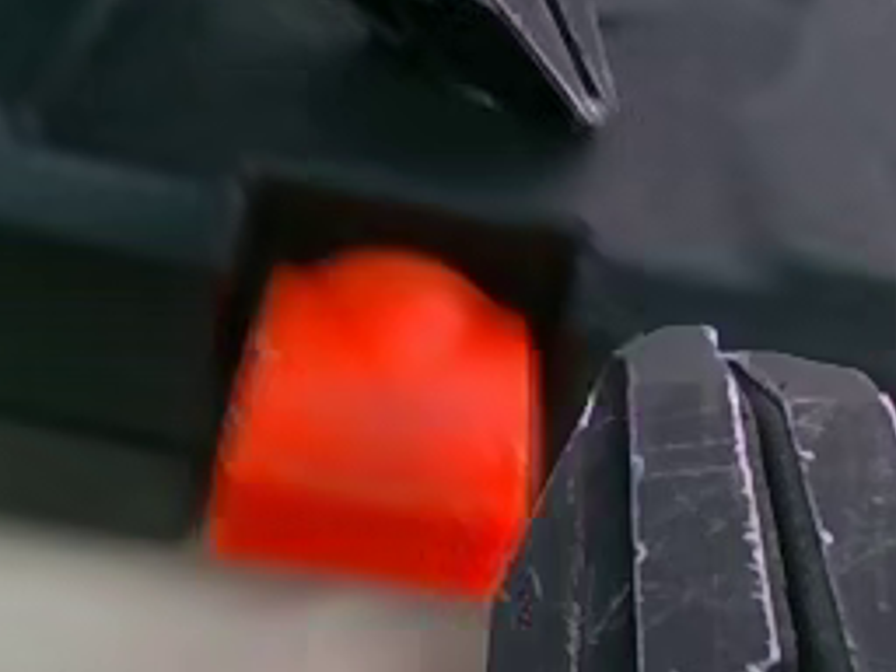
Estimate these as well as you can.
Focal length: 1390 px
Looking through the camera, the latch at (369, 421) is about 13.6 cm away.
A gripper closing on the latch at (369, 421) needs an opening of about 3.1 cm.
